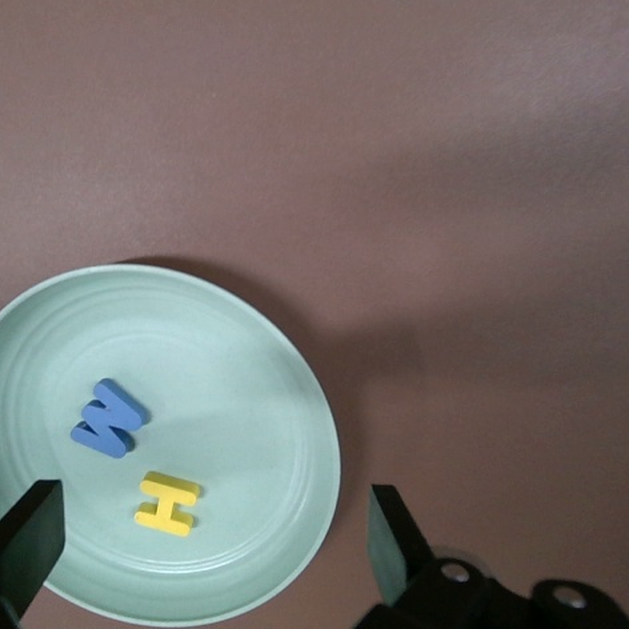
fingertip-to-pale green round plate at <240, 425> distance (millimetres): 105
